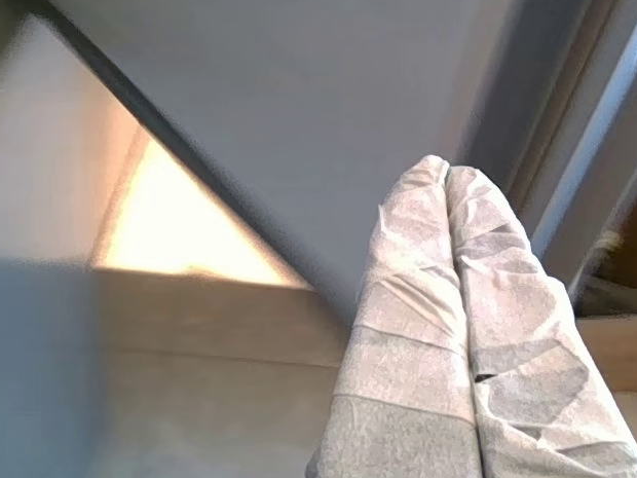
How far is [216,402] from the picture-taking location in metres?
1.293

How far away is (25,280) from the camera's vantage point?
72.5 centimetres

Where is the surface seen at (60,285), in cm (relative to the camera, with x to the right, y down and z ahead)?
(-31.4, 5.6, 85.9)

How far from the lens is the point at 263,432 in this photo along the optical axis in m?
1.260

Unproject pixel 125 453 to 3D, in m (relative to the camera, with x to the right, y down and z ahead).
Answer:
(-0.327, 0.368, 1.197)

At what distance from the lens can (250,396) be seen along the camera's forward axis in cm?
131.3

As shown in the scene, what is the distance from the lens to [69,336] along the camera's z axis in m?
0.934

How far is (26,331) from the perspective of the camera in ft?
2.450

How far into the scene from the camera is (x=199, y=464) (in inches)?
47.16

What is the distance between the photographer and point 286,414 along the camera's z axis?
129.2cm

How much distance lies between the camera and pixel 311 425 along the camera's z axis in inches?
50.34
